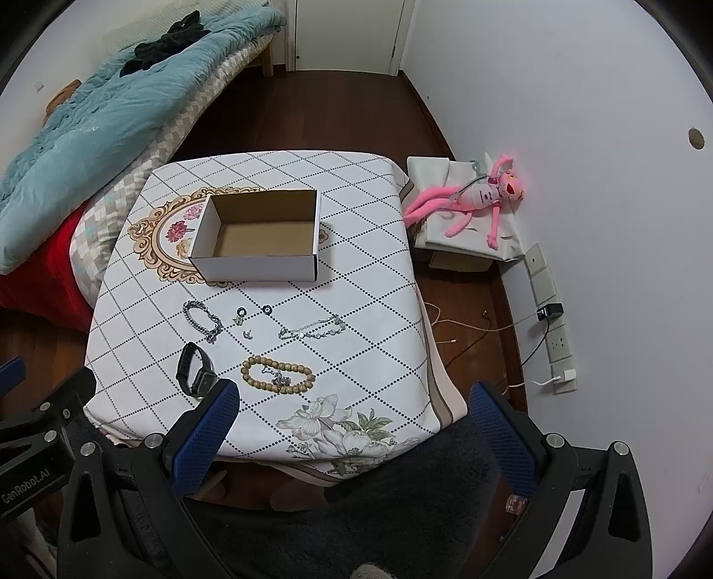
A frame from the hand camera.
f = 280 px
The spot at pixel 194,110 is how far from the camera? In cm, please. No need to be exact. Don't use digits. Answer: sixty-three centimetres
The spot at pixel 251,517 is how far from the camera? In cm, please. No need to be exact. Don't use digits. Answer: twenty-six centimetres
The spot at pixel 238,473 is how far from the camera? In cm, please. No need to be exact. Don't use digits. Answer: sixty-three centimetres
